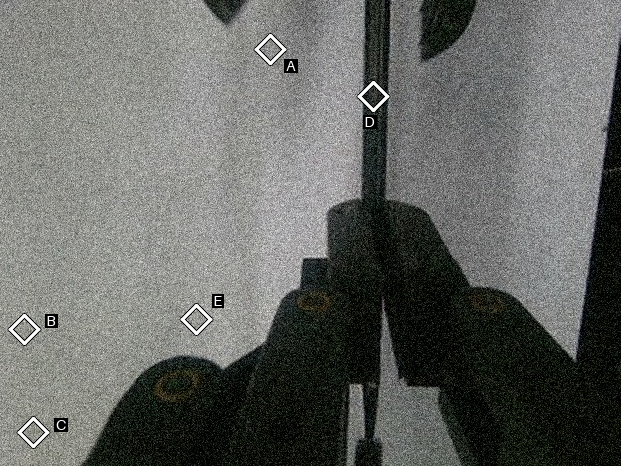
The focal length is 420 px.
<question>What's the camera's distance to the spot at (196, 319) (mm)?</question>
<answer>Around 181 millimetres</answer>
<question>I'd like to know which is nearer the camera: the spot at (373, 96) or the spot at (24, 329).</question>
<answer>The spot at (373, 96)</answer>
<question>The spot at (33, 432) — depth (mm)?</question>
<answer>Around 186 millimetres</answer>
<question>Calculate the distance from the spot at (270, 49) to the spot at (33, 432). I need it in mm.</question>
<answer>Around 189 millimetres</answer>
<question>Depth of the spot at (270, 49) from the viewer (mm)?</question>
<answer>Around 167 millimetres</answer>
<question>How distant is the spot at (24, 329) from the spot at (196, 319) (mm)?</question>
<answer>Around 71 millimetres</answer>
